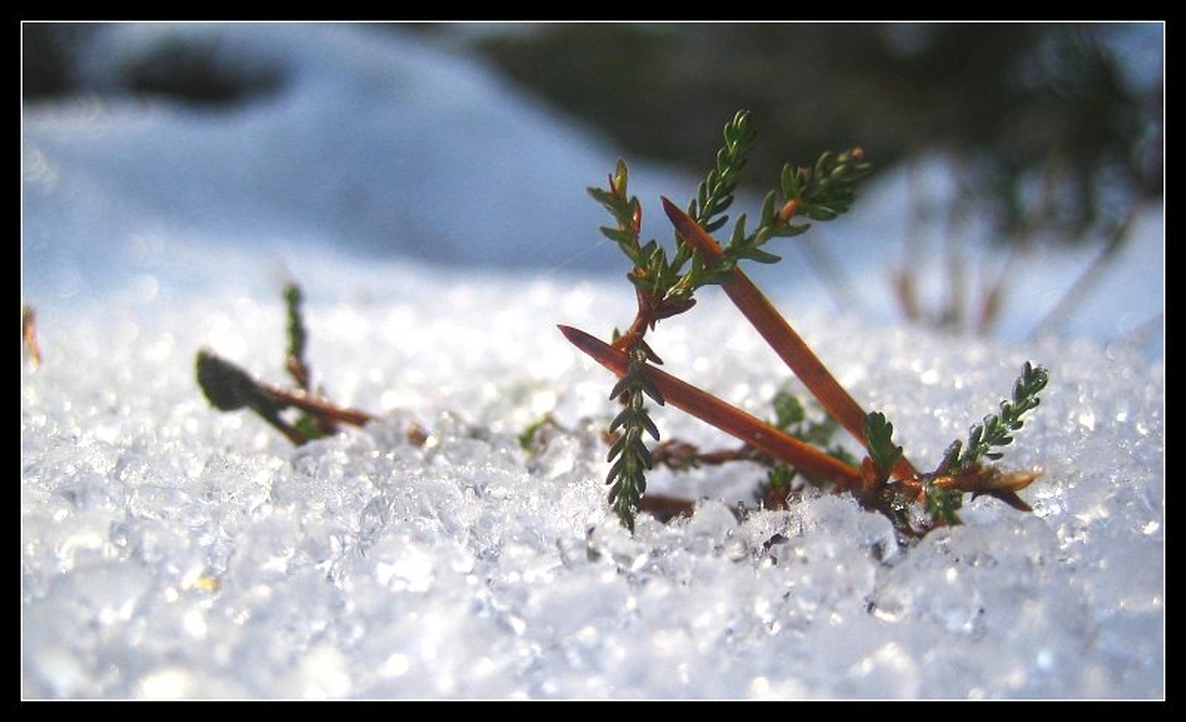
Question: What depth does the camera see the conifer-like sprig at (696, 273) at?
Answer: 3.1 inches

